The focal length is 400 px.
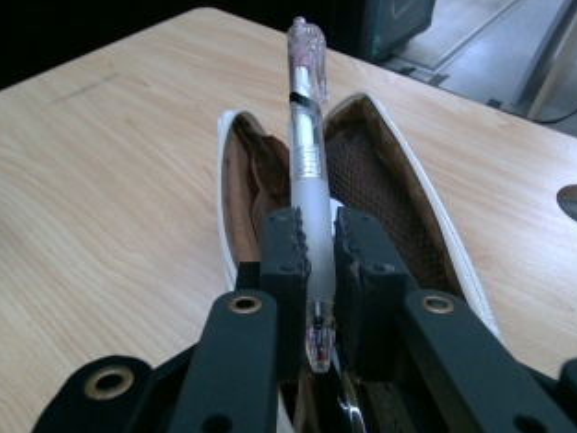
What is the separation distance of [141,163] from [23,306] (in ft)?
0.496

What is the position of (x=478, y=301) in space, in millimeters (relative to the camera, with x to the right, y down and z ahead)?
(60, 27, 126)

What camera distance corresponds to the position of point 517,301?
0.260 metres

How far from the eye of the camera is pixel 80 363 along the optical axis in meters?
0.237

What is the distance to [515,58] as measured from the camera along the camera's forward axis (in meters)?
1.804

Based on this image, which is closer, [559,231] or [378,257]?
[378,257]

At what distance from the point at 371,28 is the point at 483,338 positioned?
1.605 metres

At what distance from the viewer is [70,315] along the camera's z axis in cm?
25.8

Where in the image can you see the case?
(391, 179)

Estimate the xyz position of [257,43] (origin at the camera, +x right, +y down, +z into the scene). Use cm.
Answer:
(-4.0, -22.2, 51.2)

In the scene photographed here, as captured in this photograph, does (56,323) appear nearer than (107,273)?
Yes

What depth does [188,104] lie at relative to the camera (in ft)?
1.379

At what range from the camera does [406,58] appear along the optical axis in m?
1.805

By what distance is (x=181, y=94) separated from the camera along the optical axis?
43.4 cm

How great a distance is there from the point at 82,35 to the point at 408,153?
74.7 cm

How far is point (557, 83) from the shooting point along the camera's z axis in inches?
58.92

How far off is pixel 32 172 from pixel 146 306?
0.632 feet

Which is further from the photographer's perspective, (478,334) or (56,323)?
(56,323)
